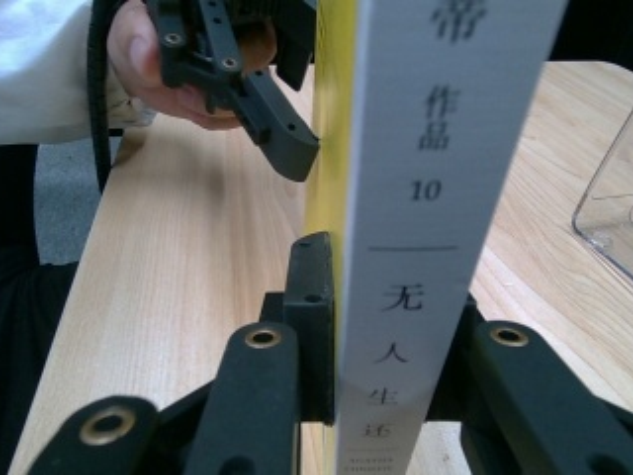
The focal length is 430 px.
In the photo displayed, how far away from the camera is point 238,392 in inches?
2.34

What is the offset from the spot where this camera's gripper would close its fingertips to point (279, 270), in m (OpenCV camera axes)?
(-0.032, 0.012, 0.129)

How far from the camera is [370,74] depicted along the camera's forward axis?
0.04 m

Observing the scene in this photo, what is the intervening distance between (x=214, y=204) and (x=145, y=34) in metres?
0.11

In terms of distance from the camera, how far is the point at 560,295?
0.23m

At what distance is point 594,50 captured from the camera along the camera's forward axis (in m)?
1.28

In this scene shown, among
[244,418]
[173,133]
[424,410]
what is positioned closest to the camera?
[244,418]

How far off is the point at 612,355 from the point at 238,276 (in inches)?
7.54

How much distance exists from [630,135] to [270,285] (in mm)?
215

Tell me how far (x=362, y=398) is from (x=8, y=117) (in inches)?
12.09

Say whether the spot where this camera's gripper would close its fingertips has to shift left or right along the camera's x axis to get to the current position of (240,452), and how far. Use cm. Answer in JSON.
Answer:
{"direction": "left", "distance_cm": 2.0}

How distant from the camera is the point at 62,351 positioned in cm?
19.5

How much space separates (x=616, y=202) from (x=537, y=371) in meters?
0.27

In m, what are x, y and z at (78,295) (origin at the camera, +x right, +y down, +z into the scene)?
(-0.121, 0.030, 0.220)

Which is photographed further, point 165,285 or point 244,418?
point 165,285

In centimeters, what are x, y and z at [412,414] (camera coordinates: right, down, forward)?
(1.8, 3.3, 7.9)

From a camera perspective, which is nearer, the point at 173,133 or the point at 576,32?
the point at 173,133

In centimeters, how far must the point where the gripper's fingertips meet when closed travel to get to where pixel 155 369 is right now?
12.4

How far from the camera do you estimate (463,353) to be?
0.250 ft

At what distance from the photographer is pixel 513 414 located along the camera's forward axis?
0.06 m

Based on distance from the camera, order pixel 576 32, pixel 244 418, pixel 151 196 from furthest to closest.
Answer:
1. pixel 576 32
2. pixel 151 196
3. pixel 244 418

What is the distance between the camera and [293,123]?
0.16 meters

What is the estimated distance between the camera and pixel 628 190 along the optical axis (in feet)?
0.88

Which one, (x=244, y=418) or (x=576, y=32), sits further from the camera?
(x=576, y=32)

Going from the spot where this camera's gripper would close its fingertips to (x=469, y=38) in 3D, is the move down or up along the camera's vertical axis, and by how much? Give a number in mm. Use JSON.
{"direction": "up", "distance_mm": 26}

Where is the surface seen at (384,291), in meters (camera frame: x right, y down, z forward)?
(0.010, 0.008, 0.061)

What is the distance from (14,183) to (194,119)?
26.9 centimetres
